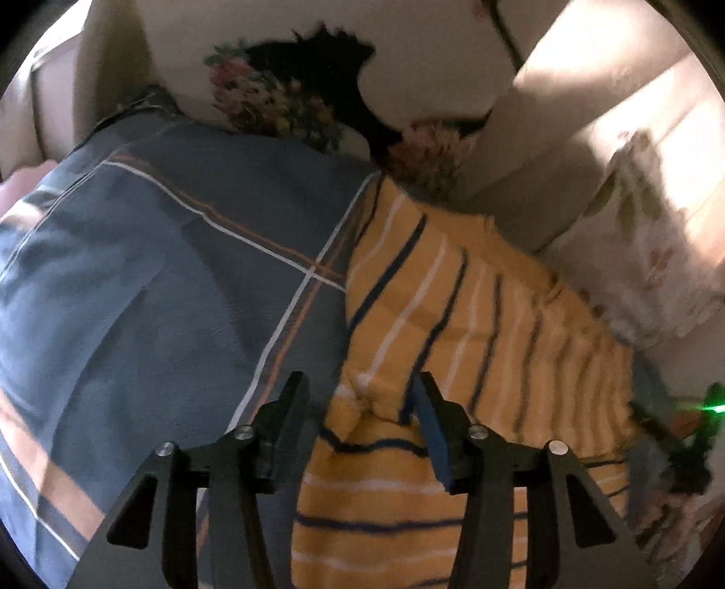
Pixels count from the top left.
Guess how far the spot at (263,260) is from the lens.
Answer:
About 16.0 centimetres
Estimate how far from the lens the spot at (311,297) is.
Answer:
About 16.0 centimetres
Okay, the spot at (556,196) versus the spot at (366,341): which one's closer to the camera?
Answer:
The spot at (366,341)
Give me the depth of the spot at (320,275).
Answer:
About 17.0 centimetres
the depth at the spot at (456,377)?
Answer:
About 14.6 centimetres
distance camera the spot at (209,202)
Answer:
About 16.3 centimetres
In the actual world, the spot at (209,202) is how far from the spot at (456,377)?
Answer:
About 19.6 centimetres
